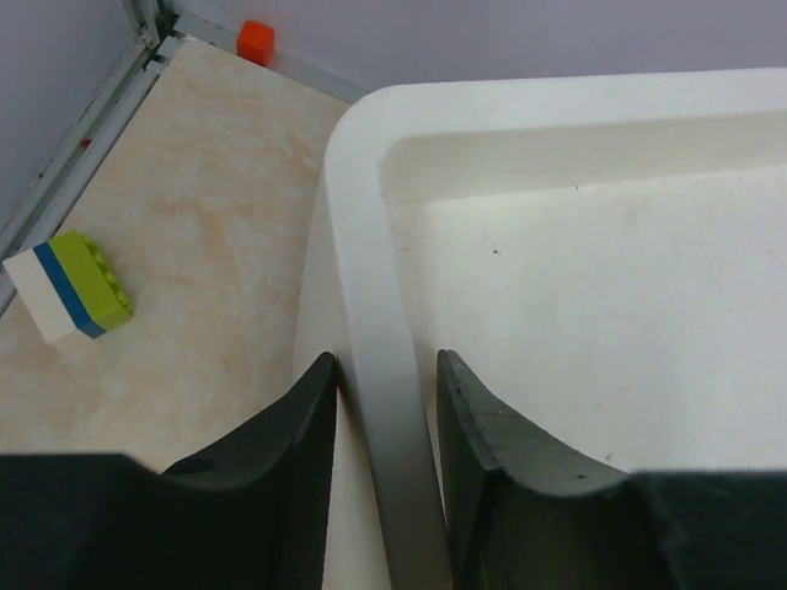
how far forward must the claw go to be level with the orange block near (256,33)
I need it in meters. Round it. Leave out the unit.
Answer:
0.38
Looking down from my wrist, is the yellow-and-blue block near (68,285) off to my left? True or false?
Answer:
True.
Sideways adjustment for the orange block near (256,33) (meters)? Round it. Leave out the unit. Use signs: + is right.
Answer:
-0.12
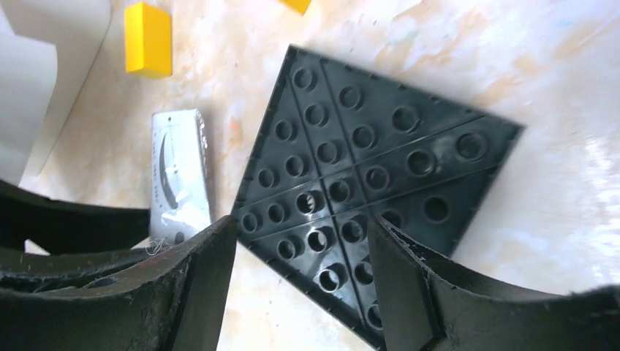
how far forward must the claw go to be level with the yellow block near (147,20)
I need it in meters. Round it. Leave out the unit.
Answer:
0.17
Looking down from my wrist, is the yellow block near (147,20) off to my left? True or false?
Answer:
True.
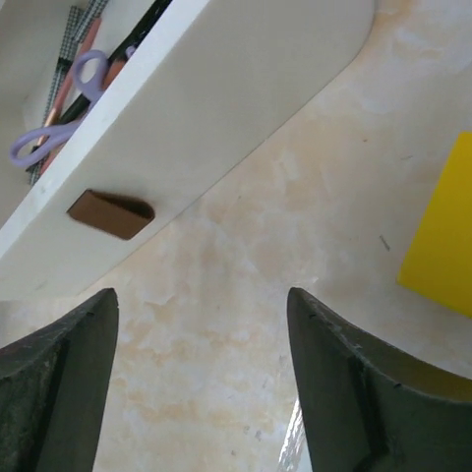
how far forward must the claw go to be level with the drawer near (233,61)
I need it in meters. Round it. Leave out the unit.
Answer:
0.06
Looking down from my wrist, is the drawer near (233,61) off to my left? True or false?
Answer:
False.
